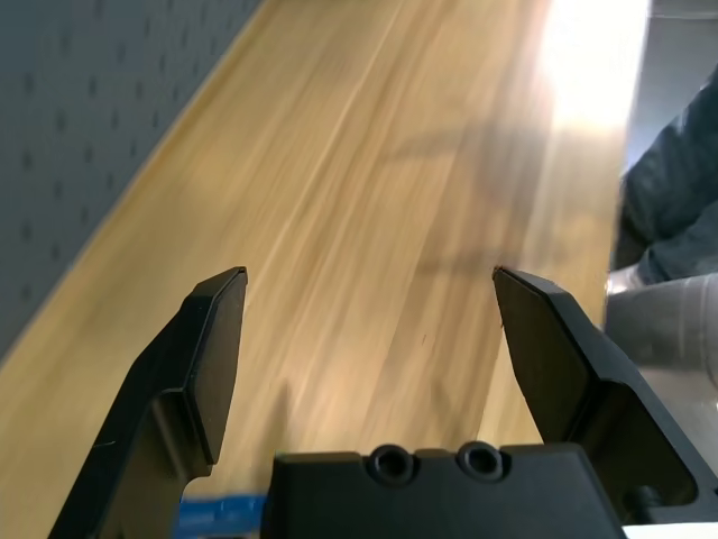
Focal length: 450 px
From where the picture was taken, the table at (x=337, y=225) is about 11.3 inches away.
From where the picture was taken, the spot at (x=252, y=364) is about 9.8 inches away.
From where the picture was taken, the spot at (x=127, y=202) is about 10.4 inches away.
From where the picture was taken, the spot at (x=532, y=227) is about 11.8 inches away.
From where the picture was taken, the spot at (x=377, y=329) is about 10.3 inches away.
